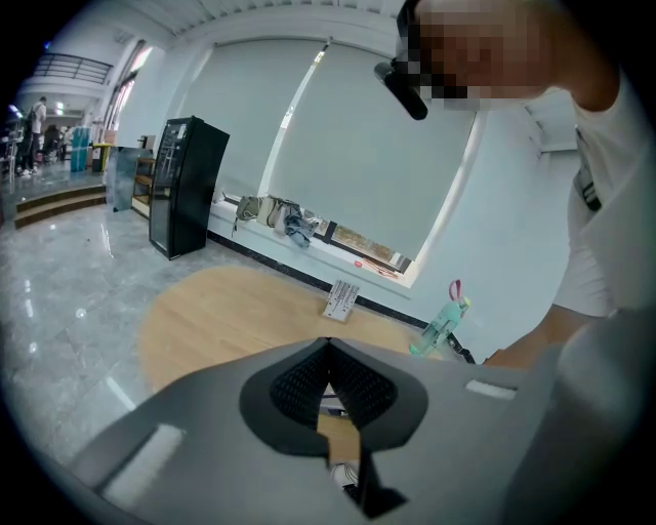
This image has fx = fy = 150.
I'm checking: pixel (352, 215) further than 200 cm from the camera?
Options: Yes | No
No
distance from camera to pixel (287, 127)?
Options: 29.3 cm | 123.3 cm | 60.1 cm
123.3 cm
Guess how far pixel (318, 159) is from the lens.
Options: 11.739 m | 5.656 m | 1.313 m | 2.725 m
1.313 m
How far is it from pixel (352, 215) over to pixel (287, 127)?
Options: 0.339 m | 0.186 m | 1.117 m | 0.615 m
1.117 m
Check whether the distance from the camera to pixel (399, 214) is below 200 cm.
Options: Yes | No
Yes
